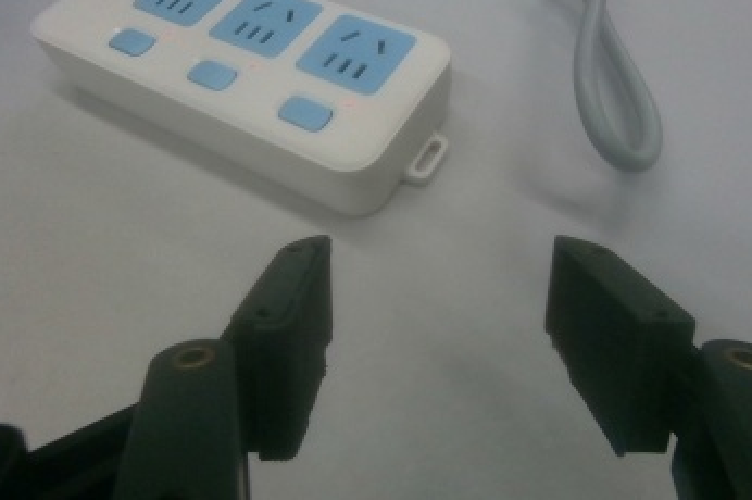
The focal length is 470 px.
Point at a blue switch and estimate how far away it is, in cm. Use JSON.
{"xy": [305, 114], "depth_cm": 16.0}
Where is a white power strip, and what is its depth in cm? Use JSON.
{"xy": [303, 85], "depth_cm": 16.7}
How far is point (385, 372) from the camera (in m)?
0.146
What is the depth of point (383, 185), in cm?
16.6
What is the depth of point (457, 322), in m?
0.153
